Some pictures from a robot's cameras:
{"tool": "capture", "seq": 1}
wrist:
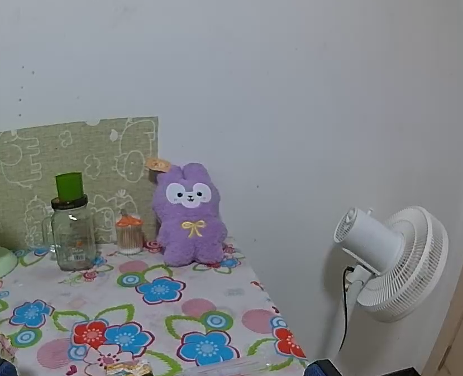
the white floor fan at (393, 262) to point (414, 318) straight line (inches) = 23.0
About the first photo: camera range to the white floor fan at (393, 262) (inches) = 28.4
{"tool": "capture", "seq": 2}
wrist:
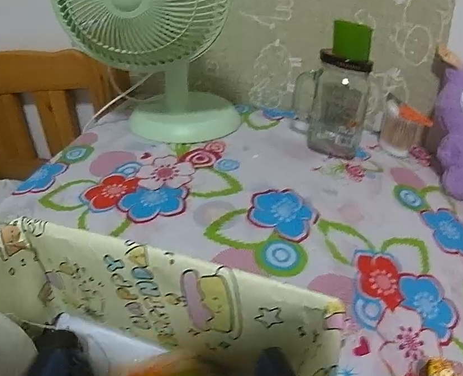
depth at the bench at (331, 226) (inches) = 13.7
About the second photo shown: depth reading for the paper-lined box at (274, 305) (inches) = 6.1
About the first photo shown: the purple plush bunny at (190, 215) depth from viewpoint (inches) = 26.1
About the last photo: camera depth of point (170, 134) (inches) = 18.8
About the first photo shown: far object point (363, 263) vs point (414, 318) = point (414, 318)
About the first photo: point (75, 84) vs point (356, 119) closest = point (75, 84)
